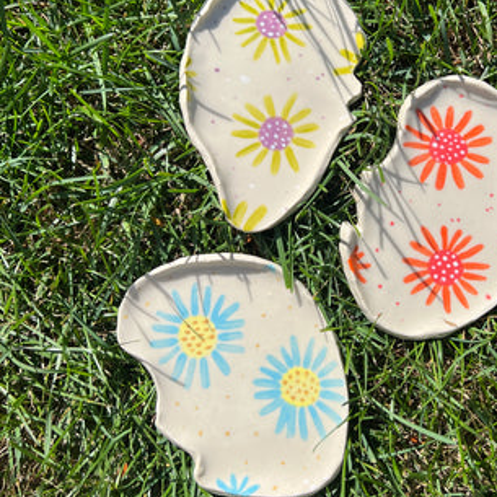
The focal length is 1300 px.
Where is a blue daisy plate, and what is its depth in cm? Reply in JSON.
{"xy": [241, 375], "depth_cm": 65.0}
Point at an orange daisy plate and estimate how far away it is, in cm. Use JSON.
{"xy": [445, 211], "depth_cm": 65.5}
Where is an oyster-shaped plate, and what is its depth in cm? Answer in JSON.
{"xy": [268, 87], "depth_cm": 65.0}
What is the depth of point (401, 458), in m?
0.660
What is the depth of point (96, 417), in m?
0.658
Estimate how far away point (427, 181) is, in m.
0.655
